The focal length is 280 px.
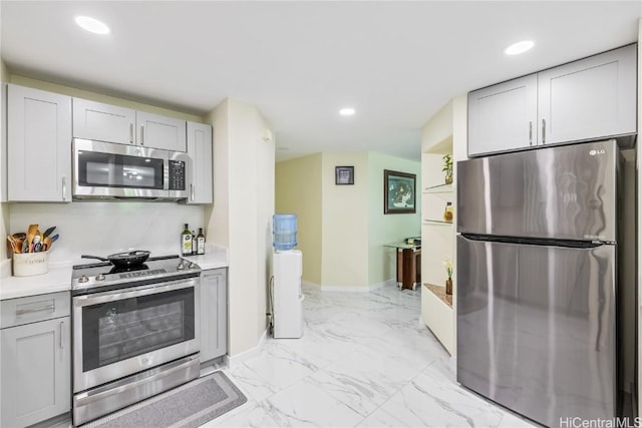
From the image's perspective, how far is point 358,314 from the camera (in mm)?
3885

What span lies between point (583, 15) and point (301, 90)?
179 centimetres

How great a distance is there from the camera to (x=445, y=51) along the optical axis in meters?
1.80

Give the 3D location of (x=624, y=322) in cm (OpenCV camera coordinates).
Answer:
(199, 71, 186)

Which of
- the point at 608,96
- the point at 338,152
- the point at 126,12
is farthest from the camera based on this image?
the point at 338,152

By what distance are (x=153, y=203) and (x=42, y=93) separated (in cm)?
114

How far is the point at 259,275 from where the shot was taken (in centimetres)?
295

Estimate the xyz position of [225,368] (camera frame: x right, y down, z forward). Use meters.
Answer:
(-0.86, 1.39, 2.56)

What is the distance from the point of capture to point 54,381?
1816mm

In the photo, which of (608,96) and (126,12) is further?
(608,96)

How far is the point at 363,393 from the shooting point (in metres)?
2.21

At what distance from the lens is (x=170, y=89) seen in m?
2.40

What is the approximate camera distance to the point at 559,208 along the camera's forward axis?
1800 mm

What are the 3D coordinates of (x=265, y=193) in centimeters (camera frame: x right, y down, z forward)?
(-63, -23, 320)

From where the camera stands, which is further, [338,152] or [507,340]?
[338,152]

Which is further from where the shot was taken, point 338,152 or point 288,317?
point 338,152

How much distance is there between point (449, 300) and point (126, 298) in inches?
112

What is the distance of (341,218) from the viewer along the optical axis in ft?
16.3

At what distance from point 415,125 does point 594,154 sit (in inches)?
75.6

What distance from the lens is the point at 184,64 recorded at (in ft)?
6.49

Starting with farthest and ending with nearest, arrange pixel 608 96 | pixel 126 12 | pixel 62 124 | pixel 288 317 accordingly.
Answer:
pixel 288 317 → pixel 62 124 → pixel 608 96 → pixel 126 12

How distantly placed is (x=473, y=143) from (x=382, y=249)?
3.11 m

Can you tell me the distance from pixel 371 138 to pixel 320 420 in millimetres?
3330
